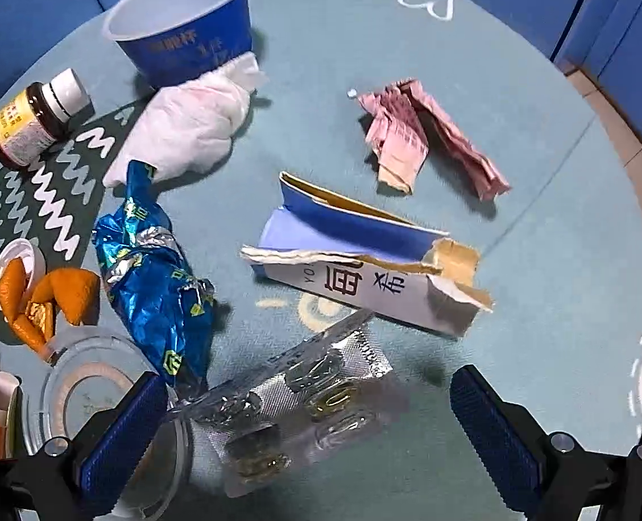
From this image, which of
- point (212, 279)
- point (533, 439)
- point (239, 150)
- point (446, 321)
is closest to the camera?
point (533, 439)

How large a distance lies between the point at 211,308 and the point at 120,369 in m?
0.051

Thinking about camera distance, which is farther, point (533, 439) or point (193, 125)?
point (193, 125)

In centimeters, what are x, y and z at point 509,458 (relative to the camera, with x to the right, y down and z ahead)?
(4.7, 4.7, 6.6)

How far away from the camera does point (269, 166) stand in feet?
0.497

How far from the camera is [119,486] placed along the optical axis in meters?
0.063

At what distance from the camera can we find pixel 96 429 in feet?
0.219

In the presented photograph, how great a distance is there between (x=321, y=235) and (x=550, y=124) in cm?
14.9

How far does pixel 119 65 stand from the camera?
0.192m

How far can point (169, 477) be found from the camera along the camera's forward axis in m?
0.109

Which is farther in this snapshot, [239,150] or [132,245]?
[239,150]

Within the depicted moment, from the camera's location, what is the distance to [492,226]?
0.137m

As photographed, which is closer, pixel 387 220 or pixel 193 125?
pixel 387 220

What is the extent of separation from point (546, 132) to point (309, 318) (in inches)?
6.32

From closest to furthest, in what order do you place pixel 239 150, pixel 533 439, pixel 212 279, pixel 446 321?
pixel 533 439 → pixel 446 321 → pixel 212 279 → pixel 239 150

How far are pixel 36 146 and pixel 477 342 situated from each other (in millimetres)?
257

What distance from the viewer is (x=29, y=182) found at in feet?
0.535

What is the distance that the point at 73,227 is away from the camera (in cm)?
14.8

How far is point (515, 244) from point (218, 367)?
0.433 ft

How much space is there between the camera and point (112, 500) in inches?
2.30

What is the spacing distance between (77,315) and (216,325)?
62mm

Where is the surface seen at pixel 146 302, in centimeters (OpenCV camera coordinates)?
(-5.9, 1.4, 10.9)

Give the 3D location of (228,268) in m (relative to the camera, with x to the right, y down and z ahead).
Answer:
(-0.037, 0.003, 0.137)
